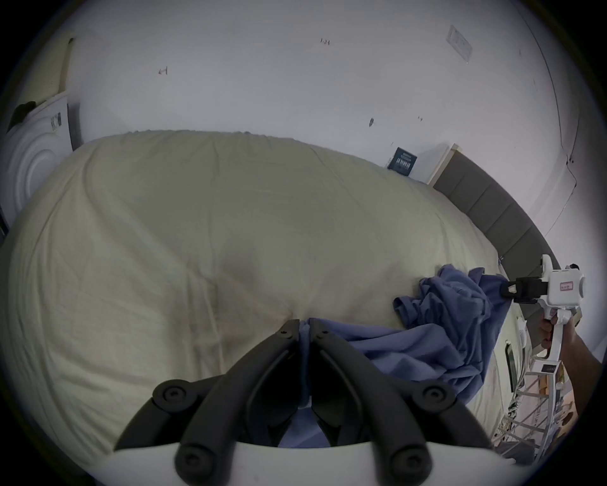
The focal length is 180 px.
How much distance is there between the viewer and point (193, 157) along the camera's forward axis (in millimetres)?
370

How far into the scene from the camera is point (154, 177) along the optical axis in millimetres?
278

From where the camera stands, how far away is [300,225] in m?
0.302

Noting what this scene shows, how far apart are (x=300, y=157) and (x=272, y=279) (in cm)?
44.9

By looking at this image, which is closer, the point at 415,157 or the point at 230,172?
the point at 230,172

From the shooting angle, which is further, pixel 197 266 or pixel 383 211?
pixel 383 211

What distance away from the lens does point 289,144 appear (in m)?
0.608

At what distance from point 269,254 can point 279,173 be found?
249 mm

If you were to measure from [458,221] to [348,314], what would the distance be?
80.1 centimetres

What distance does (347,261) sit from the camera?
0.277m

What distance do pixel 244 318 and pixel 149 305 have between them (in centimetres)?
11.4

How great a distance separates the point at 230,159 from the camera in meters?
0.403

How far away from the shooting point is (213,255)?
0.702 ft

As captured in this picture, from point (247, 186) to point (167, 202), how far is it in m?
0.158

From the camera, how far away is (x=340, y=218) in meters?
0.351

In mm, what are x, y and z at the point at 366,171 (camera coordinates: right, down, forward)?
(250, -287, 648)

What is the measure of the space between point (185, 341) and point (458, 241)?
2.521 ft

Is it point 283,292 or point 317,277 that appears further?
point 317,277

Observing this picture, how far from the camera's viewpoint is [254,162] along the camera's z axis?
42.0 cm

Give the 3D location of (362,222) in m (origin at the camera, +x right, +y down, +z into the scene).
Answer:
(0.125, -0.044, 0.366)

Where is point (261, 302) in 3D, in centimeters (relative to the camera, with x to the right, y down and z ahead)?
(-4.8, 6.7, 19.5)

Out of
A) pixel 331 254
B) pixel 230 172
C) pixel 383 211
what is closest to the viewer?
pixel 331 254

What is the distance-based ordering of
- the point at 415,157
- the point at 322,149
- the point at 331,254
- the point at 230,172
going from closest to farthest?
1. the point at 331,254
2. the point at 230,172
3. the point at 322,149
4. the point at 415,157
